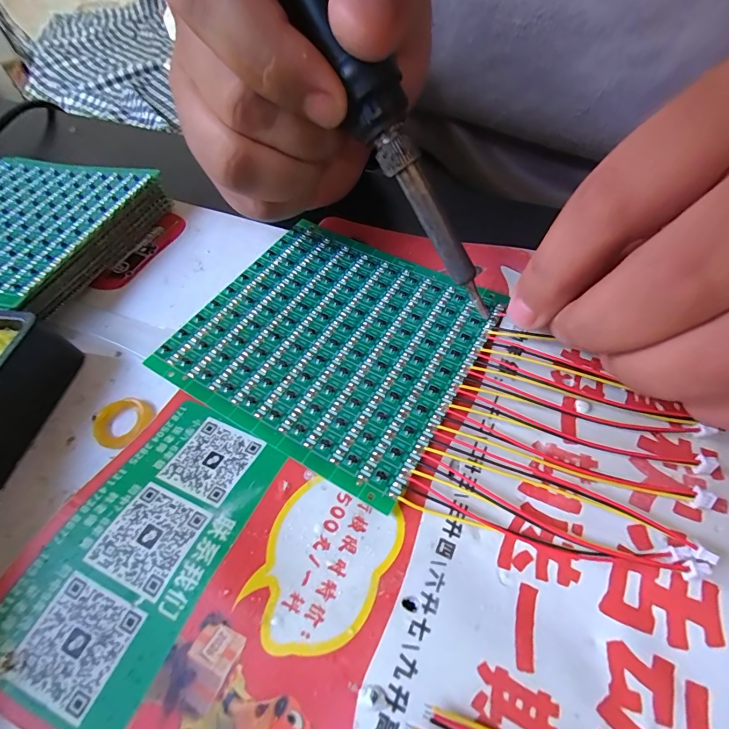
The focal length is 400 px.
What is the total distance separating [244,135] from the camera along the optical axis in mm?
125

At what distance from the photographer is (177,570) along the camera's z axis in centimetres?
10.4

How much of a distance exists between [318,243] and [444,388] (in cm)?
8.9

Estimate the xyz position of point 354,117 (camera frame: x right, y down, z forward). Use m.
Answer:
(-0.003, -0.073, 0.120)

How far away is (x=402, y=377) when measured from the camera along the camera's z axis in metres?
0.137

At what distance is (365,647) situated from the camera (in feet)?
0.309

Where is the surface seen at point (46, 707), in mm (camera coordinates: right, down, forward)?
(-72, 78, 90)

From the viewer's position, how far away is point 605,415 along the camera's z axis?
12.6cm

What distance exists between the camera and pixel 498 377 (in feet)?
0.459

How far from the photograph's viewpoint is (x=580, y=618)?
9.7 centimetres

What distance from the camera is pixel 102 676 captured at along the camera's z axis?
9.3cm

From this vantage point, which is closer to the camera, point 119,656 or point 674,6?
point 119,656

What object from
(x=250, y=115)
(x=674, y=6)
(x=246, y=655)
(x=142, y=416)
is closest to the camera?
(x=246, y=655)

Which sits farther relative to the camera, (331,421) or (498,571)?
(331,421)

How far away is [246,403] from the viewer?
0.441 ft

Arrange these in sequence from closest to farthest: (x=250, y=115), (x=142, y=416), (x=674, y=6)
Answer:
(x=250, y=115)
(x=142, y=416)
(x=674, y=6)

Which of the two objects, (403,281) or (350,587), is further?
(403,281)

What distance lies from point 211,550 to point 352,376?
0.220 ft

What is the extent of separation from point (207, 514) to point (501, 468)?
0.087 metres

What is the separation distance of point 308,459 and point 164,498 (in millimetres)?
42

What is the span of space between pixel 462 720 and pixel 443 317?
11.6 centimetres

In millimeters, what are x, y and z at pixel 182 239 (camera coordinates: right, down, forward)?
(-89, -61, 199)

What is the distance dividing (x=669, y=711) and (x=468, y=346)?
0.104 meters
